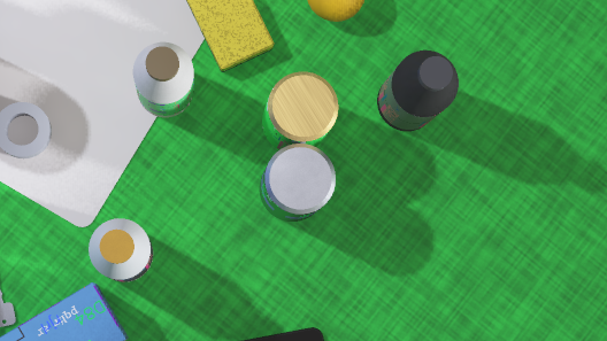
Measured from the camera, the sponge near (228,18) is 151 cm away.
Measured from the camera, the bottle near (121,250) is 134 cm away.
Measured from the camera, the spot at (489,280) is 153 cm away.
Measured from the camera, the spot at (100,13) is 152 cm away.
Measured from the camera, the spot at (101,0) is 152 cm away.
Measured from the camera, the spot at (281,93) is 141 cm away.
